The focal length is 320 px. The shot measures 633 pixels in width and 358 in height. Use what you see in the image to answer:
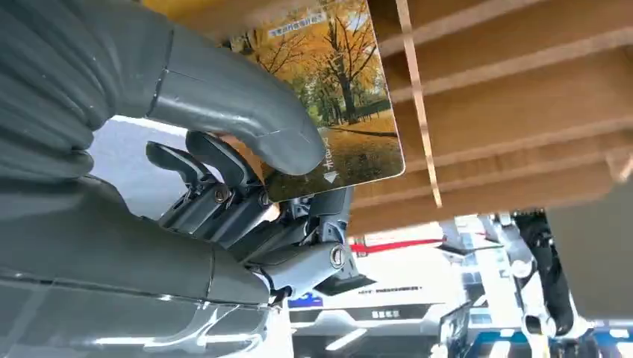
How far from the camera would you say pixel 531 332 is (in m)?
1.606

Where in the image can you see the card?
(340, 97)

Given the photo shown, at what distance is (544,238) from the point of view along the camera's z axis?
1.755m

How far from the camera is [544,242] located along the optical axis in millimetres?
1749

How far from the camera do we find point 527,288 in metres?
1.610

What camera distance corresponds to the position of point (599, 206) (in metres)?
0.275
